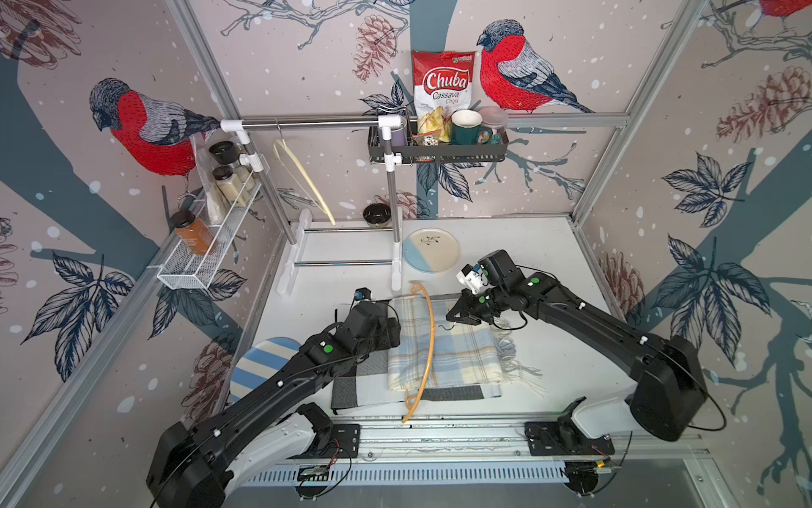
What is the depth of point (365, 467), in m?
0.72
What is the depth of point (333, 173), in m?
1.13
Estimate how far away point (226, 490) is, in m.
0.46
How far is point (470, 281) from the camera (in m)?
0.77
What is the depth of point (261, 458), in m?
0.52
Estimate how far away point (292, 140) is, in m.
1.02
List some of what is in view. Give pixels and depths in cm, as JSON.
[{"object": "clear plastic bag", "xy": [218, 212], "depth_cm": 72.4}, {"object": "dark green mug", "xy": [467, 126], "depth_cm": 81.3}, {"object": "orange spice bottle", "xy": [196, 233], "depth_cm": 68.0}, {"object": "pink lidded jar", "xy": [495, 118], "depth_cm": 85.8}, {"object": "purple cup", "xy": [399, 136], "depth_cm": 83.3}, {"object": "small snack packet", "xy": [426, 138], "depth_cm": 85.9}]
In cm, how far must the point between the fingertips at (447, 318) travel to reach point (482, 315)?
11.1
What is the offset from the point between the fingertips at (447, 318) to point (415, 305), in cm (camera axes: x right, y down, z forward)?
-8.1, -0.5, 14.9
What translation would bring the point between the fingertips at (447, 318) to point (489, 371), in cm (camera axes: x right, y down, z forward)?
11.4, 14.4, 2.4
